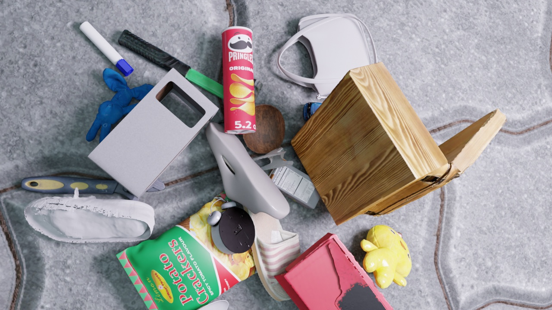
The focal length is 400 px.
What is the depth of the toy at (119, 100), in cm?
81.6
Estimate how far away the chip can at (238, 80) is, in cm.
85.6
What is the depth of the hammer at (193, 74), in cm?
88.0
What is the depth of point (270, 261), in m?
0.85
